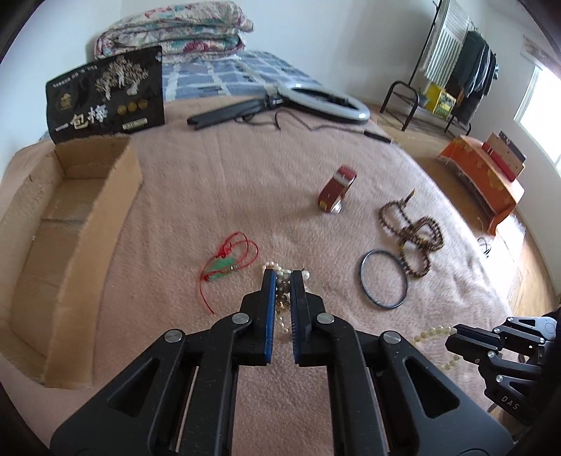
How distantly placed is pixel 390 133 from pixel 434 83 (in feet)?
2.706

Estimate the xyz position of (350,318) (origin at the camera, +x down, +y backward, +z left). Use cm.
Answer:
(8.8, -17.5, -6.3)

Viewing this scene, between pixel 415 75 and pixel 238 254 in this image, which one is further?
pixel 415 75

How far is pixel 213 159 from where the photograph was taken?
277 mm

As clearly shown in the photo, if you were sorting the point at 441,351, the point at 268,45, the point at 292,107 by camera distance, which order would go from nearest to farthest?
the point at 441,351, the point at 292,107, the point at 268,45

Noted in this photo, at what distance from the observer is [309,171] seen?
0.297m

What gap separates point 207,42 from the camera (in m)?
0.680

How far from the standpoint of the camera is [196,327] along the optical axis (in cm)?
14.8

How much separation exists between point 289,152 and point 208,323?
0.854ft

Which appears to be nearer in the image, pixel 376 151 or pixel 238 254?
pixel 238 254

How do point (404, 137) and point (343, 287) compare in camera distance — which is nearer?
point (343, 287)

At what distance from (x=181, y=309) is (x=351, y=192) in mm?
250

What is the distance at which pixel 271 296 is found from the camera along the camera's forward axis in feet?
0.313

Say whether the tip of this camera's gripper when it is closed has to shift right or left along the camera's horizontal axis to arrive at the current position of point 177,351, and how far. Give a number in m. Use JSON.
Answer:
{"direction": "left", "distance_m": 0.035}

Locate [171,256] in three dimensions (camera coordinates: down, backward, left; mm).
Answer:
(32, -181, 102)

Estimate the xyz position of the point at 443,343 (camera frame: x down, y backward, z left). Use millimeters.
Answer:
(141, -165, -186)

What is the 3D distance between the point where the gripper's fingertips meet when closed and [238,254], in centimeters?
7.8

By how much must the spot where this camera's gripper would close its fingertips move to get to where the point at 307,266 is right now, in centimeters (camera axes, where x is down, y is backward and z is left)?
(0.8, -7.2, -2.5)

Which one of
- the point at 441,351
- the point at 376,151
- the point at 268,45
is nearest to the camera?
the point at 441,351

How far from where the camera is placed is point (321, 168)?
1.011 feet

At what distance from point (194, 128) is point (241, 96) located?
0.613 feet

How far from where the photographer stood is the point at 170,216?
20.7 centimetres

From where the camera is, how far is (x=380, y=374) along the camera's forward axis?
2.24 inches

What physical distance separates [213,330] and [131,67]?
38.9 centimetres

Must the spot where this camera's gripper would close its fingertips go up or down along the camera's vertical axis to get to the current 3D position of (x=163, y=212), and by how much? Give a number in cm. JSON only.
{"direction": "up", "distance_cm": 4.4}

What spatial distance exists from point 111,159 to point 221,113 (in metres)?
0.208

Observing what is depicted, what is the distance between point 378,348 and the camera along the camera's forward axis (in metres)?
0.065
